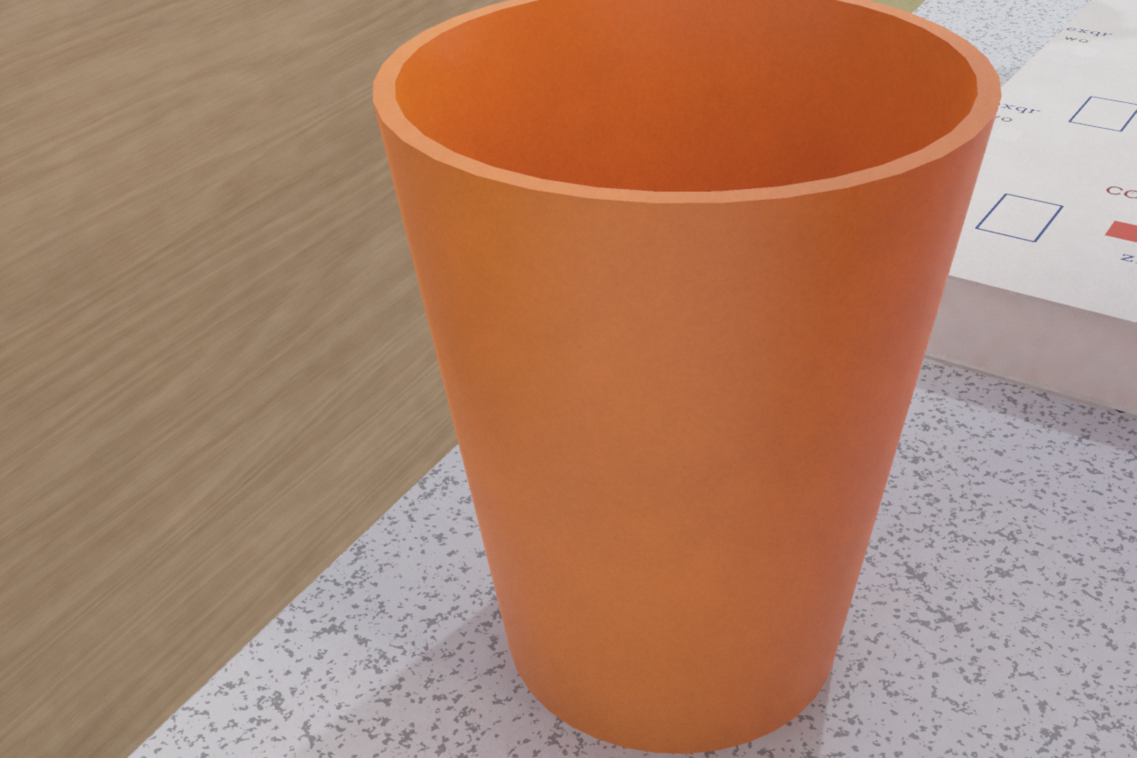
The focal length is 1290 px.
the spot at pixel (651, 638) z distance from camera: 19.3 cm
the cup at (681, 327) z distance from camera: 15.5 cm
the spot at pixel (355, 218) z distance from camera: 60.6 cm
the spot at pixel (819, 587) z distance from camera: 19.6 cm
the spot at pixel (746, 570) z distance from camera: 18.4 cm
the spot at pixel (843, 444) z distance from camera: 17.5 cm
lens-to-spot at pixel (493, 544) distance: 20.5 cm
